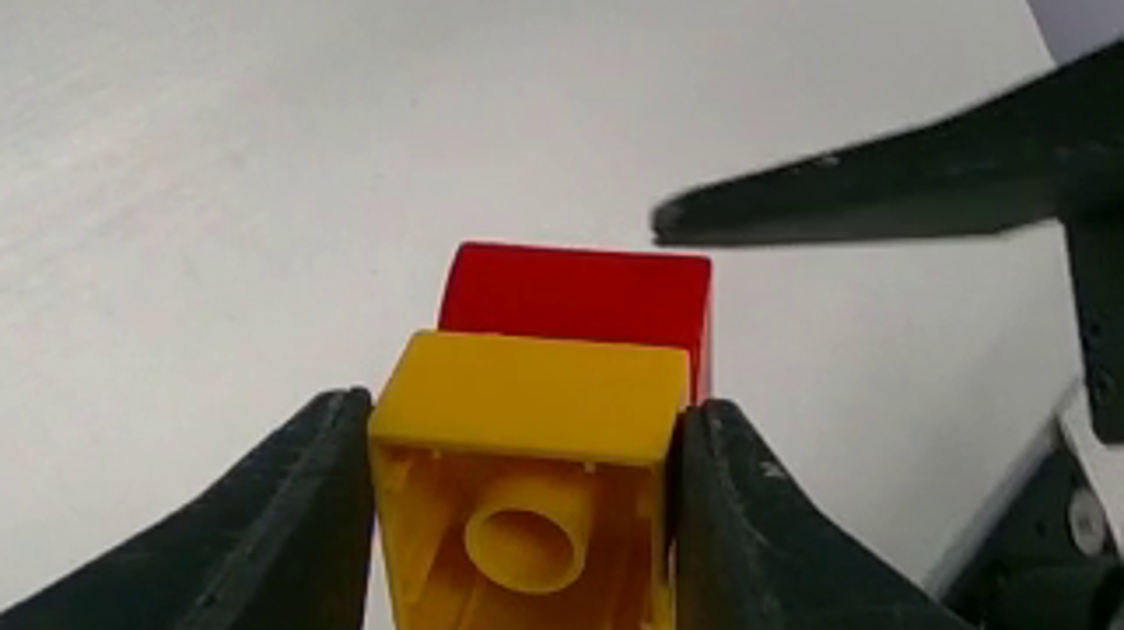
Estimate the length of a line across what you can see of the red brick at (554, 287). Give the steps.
True size ~ 3.2 cm
Edges: (456, 259), (708, 331)
Size in the image = sqrt((708 - 456)**2 + (331 - 259)**2) = 262 px
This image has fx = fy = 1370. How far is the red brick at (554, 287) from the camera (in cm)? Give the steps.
Depth = focal length * true size / size in the image = 1370 * 3.2 / 262 = 16.7 cm
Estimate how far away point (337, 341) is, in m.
0.429
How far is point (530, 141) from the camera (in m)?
0.491
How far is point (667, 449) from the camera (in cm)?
13.6
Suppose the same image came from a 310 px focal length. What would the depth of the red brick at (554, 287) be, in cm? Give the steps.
Depth = focal length * true size / size in the image = 310 * 3.2 / 262 = 3.8 cm
